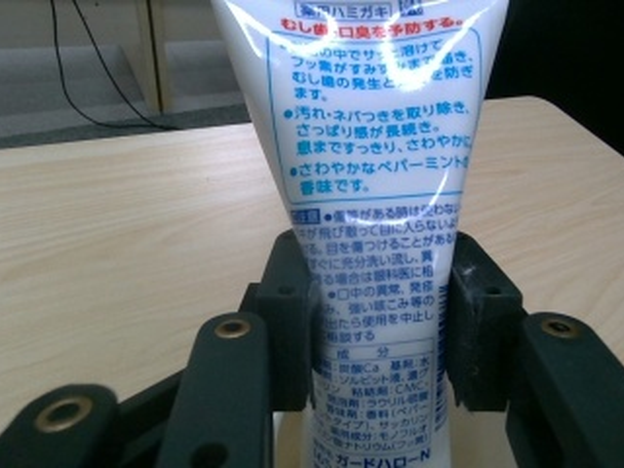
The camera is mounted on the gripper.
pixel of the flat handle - Not in frame.
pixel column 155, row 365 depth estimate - 0.210m.
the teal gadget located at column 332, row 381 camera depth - Not in view.
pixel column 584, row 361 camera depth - 0.062m.
